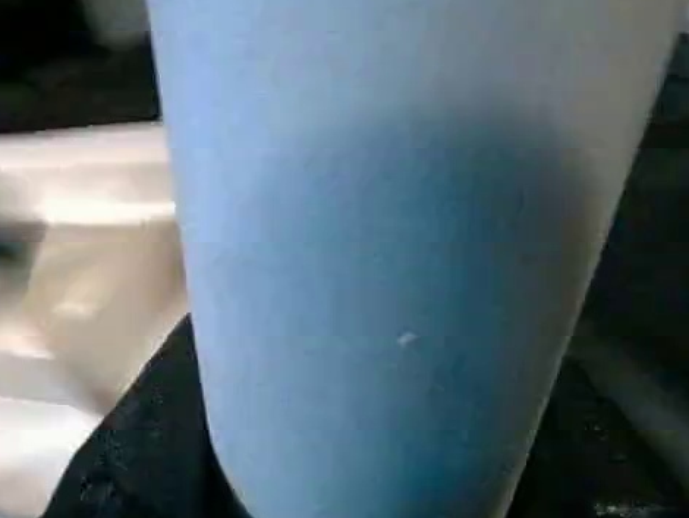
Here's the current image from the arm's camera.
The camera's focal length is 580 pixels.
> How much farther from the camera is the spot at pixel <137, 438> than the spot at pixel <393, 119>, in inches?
1.0
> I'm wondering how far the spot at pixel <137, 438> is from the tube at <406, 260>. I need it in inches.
1.7
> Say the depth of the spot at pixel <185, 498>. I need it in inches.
2.5
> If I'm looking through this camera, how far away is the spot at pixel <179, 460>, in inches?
2.6
